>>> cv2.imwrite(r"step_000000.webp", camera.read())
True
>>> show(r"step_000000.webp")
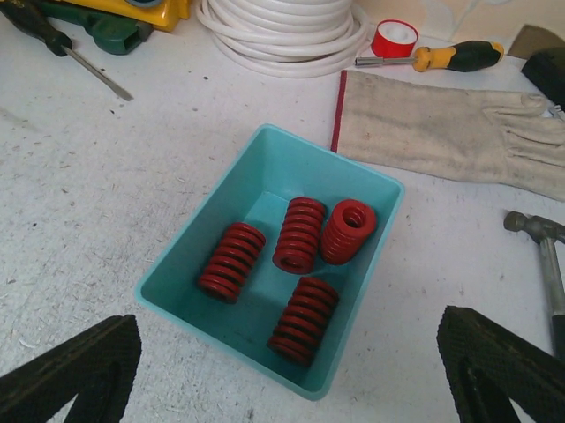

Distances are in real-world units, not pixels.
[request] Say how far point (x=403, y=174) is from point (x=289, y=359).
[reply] About 201 millimetres apart.
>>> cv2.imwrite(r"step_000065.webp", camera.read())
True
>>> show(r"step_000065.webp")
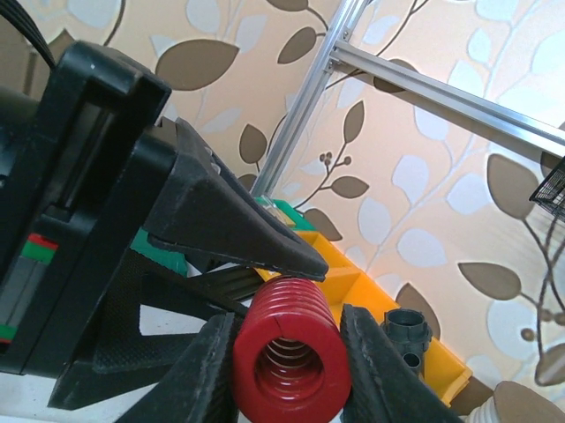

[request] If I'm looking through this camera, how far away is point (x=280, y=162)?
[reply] Roughly 775 millimetres from the viewpoint.
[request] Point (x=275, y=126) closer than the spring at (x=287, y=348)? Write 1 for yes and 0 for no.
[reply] 0
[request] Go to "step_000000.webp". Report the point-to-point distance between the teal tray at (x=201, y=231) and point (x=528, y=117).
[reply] Roughly 361 millimetres.
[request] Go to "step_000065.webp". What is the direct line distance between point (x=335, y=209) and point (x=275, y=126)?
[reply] Straight line: 226 millimetres.
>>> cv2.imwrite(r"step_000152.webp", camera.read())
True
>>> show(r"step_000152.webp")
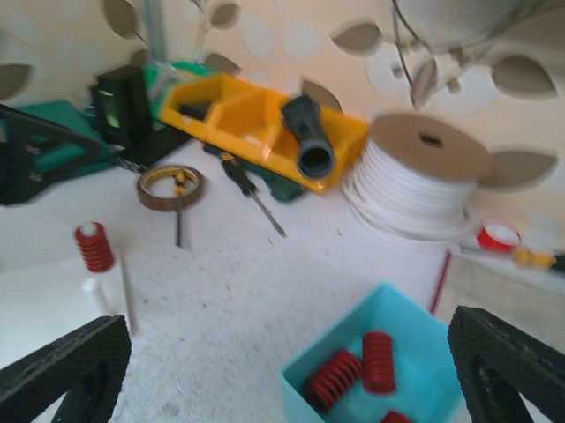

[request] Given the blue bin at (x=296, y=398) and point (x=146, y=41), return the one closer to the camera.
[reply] Should be the blue bin at (x=296, y=398).
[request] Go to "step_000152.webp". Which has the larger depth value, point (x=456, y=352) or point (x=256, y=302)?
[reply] Point (x=256, y=302).
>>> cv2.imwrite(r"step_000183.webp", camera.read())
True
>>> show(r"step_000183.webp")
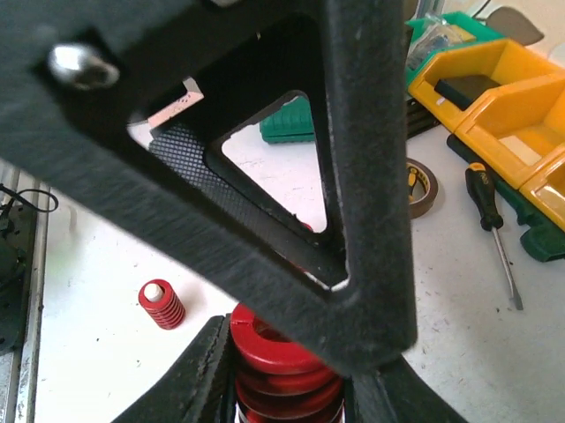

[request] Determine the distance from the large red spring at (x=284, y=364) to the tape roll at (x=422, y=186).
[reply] I'd say 415 millimetres.
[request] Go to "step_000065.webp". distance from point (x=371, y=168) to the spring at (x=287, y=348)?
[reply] I'd say 583 millimetres.
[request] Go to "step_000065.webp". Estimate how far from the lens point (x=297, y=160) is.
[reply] I'd estimate 763 millimetres.
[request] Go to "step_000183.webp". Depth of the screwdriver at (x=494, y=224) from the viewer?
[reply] The screwdriver at (x=494, y=224) sits about 396 millimetres away.
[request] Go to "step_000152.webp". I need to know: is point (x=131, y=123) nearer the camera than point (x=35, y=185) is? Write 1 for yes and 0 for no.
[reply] 0
